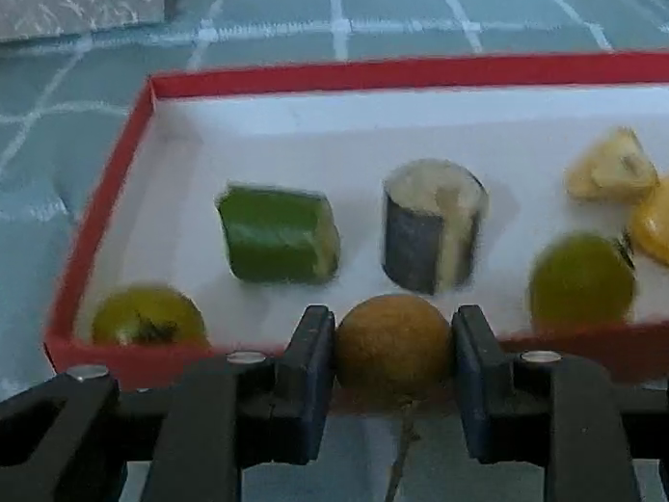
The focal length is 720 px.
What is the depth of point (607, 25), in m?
0.519
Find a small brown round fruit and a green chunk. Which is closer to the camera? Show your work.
Small brown round fruit: at (396, 337), depth ≈ 13.5 cm
Green chunk: at (279, 233), depth ≈ 24.1 cm
Comparison: 13.5 < 24.1
Answer: small brown round fruit
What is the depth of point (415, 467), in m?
0.192
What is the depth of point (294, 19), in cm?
51.0
